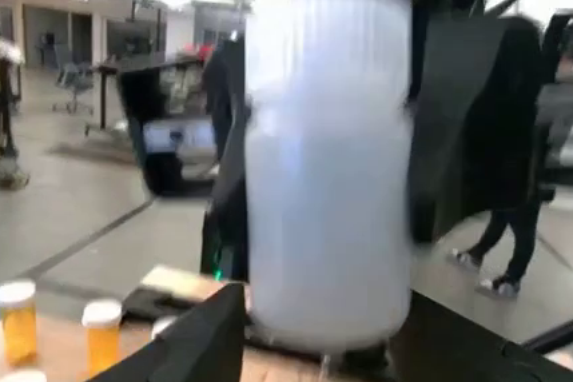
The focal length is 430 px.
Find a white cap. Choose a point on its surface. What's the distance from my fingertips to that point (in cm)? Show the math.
Where the fingertips would meet: pixel (324, 306), depth ≈ 11.0 cm
White cap: pixel (102, 313), depth ≈ 32.0 cm
Forward = object depth - fingertip depth = 32.0 - 11.0 = 21.0 cm
Right of the fingertips ≈ -14.5 cm
Down from the fingertips ≈ 4.2 cm
Straight-line distance = √(forward² + right² + down²) = √(21.0² + (-14.5)² + 4.2²) = 25.9 cm
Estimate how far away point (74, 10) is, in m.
5.27
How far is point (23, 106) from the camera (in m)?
5.76
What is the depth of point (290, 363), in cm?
62.3
